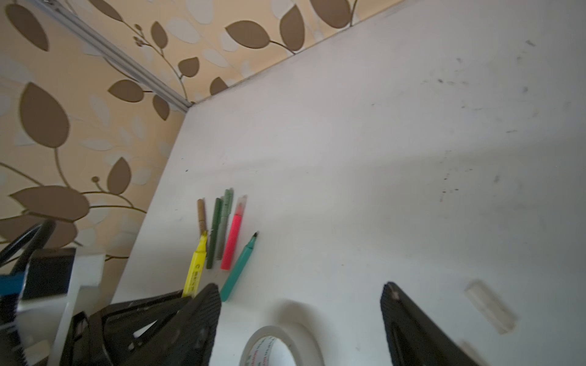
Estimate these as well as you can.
Query: Considering only the pink marker located at 233,238 and the yellow marker located at 198,260, is the yellow marker located at 198,260 in the foreground or the background?
Result: the foreground
Query: Would a small leftward shift of the gripper, as seen by the wrist camera, take it toward or away from the yellow marker located at 198,260?
Result: toward
